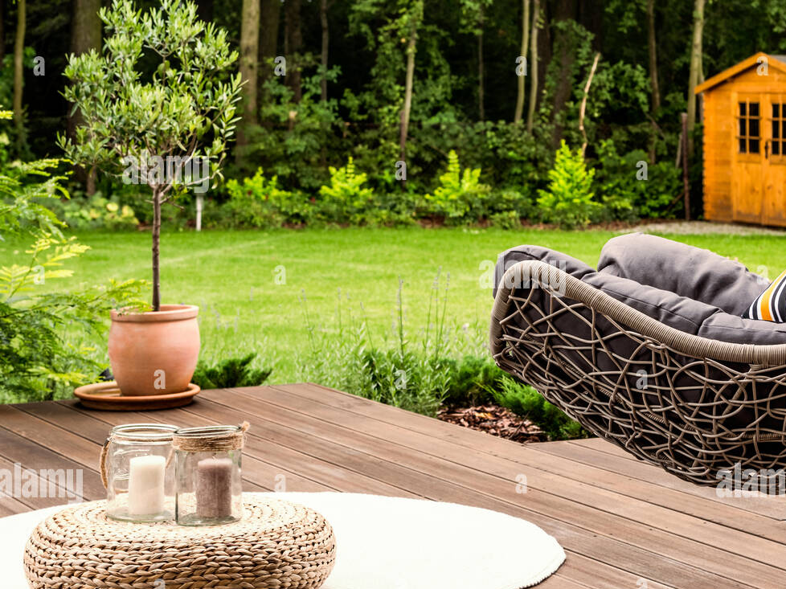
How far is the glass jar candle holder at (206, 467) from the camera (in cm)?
265.0
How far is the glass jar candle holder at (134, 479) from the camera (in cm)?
267.4
